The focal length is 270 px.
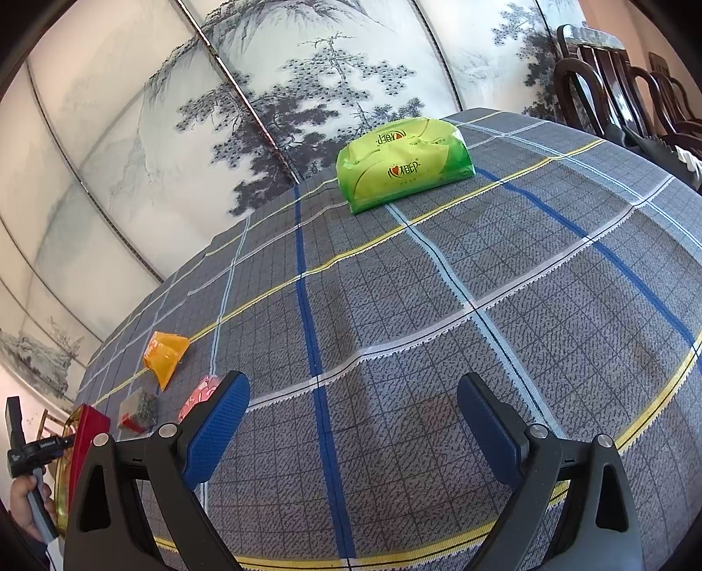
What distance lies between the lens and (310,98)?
0.47 metres

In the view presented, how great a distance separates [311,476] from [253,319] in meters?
0.15

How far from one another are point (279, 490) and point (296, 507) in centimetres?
1.5

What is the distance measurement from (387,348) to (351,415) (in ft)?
0.14

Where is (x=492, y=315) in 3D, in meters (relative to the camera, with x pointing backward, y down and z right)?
(-0.135, 0.010, 0.078)

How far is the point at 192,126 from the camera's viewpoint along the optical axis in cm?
43.7

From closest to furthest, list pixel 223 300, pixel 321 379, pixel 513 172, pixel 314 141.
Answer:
1. pixel 321 379
2. pixel 513 172
3. pixel 223 300
4. pixel 314 141

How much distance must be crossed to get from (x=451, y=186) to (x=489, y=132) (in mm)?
171

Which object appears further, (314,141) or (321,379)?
(314,141)

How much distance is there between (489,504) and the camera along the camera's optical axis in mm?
75

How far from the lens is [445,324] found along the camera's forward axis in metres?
0.15

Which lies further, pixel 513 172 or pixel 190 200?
pixel 190 200

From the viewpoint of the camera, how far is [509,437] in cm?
6.2

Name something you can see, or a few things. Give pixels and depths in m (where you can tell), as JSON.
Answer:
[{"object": "green tissue pack", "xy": [401, 164], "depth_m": 0.231}, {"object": "red tin", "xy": [85, 439]}]

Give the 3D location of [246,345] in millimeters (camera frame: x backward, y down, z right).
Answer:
(-214, 41, -89)

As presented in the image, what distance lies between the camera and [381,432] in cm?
11.7

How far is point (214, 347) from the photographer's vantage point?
23.5 cm

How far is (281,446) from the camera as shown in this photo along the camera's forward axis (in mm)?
138
